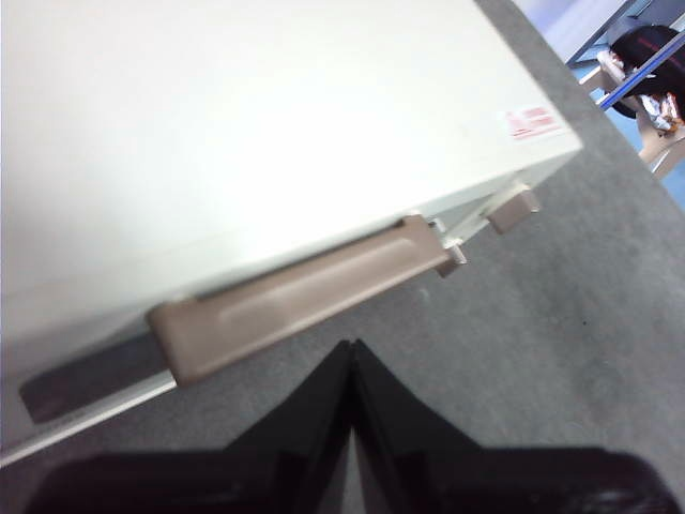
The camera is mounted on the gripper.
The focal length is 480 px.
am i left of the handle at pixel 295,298 no
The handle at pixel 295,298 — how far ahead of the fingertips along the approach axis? 0.051 meters
